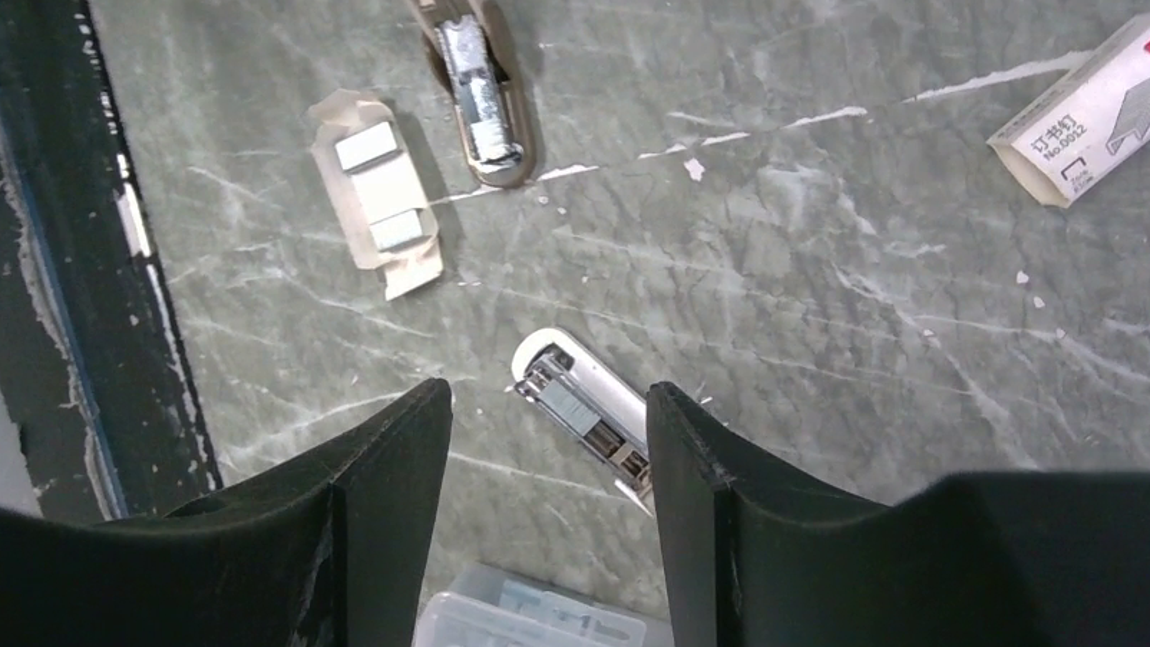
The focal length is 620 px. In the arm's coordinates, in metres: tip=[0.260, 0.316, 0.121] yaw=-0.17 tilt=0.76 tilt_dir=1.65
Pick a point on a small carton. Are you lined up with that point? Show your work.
Small carton: at (1099, 114)
Where the gripper would land if it went straight down: (620, 327)
Gap right in the picture: about 0.151 m
Gap up in the picture: about 0.075 m
Picture right, in the arm's axes = (cos(yaw), sin(yaw)) = (cos(-0.17), sin(-0.17)) = (0.986, -0.169)
Picture up, in the arm's axes = (-sin(yaw), cos(yaw)) = (0.169, 0.986)
Move = gap right * picture right + gap up * picture up = 0.151 * (0.986, -0.169) + 0.075 * (0.169, 0.986) = (0.162, 0.048) m
Target = tip + move = (0.260, 0.316) + (0.162, 0.048) = (0.422, 0.364) m
Length of the move = sqrt(0.162^2 + 0.048^2) = 0.169 m
Lined up (within 0.02 m)? 0.169 >= 0.02, so no
